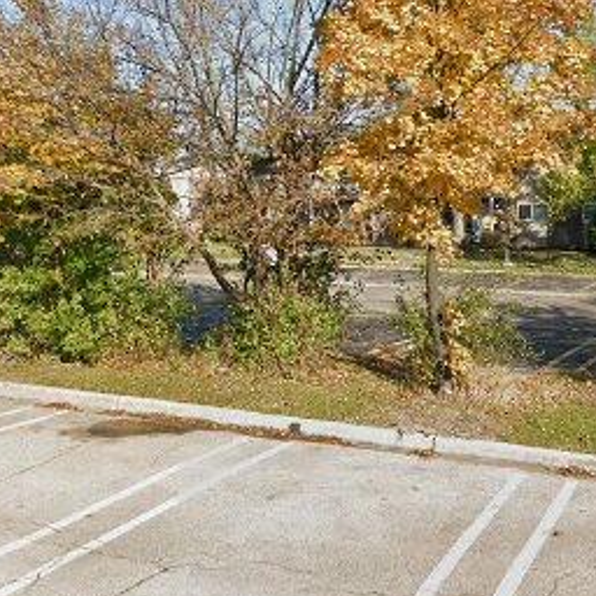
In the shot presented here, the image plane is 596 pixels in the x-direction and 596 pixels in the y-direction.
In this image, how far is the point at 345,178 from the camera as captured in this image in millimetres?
10508

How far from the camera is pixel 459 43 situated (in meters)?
8.66

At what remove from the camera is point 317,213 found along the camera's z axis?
11.4 metres

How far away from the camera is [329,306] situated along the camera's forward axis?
1196 centimetres

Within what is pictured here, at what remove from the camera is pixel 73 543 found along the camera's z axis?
22.2ft

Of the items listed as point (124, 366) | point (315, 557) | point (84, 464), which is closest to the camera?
point (315, 557)

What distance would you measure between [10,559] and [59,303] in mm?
6659

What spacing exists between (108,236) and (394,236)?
14.8ft

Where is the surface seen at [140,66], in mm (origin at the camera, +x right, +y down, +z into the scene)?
(-2119, -3209, 11443)

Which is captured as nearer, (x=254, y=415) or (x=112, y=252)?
(x=254, y=415)

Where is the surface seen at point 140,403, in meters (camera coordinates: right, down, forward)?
(-1.85, 1.24, 10.59)

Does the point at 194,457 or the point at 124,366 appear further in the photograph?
the point at 124,366

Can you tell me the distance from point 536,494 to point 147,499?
3430mm

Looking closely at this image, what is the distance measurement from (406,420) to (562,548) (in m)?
3.30

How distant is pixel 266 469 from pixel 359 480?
984mm

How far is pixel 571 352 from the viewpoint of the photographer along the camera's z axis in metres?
13.5

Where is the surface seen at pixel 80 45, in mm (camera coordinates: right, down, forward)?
(-2912, -3465, 11414)

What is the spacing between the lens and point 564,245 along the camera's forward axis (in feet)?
117

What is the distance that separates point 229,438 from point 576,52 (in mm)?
5857

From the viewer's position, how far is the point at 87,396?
434 inches

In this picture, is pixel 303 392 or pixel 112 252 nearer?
pixel 303 392

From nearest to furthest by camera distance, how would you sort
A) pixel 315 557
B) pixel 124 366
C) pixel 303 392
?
pixel 315 557
pixel 303 392
pixel 124 366

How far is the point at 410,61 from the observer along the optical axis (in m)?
8.70
